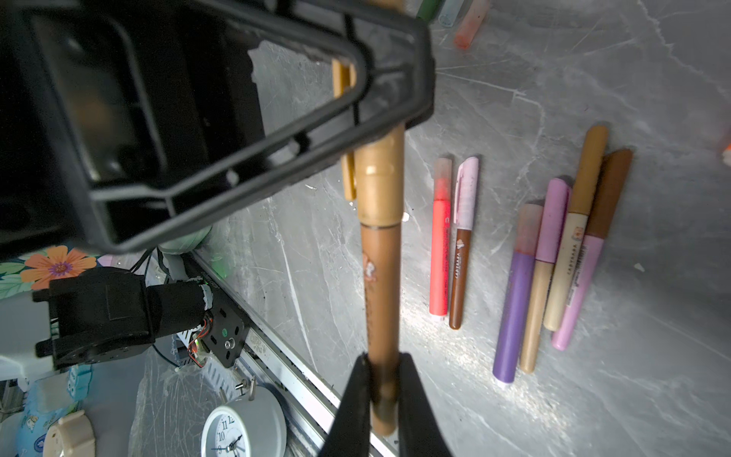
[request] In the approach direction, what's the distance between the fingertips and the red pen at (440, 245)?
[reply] The axial distance from the jaws to the red pen at (440, 245) is 13 centimeters.
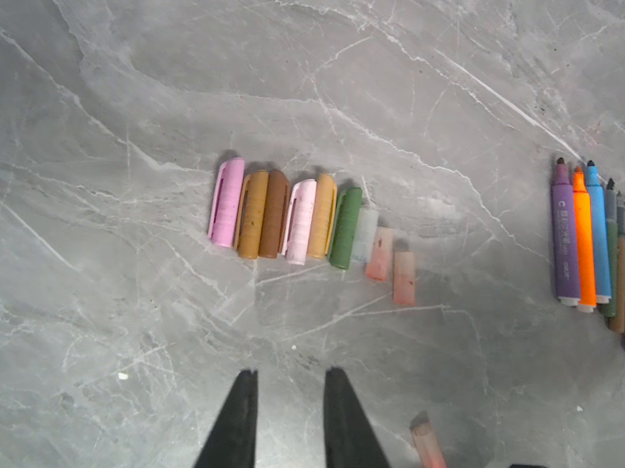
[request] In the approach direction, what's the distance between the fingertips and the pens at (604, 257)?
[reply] The axial distance from the jaws to the pens at (604, 257) is 21 centimeters.
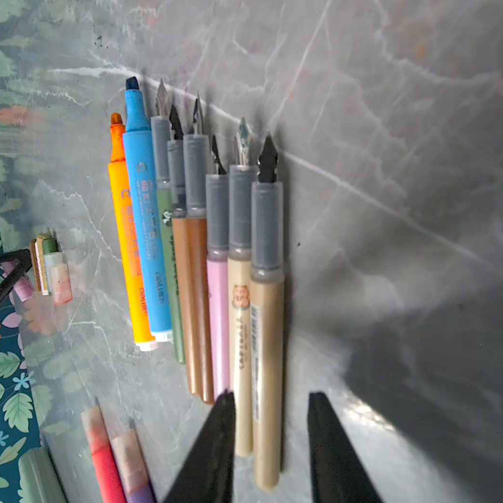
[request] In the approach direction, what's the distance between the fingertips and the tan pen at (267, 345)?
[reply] The axial distance from the jaws to the tan pen at (267, 345) is 2 centimeters.
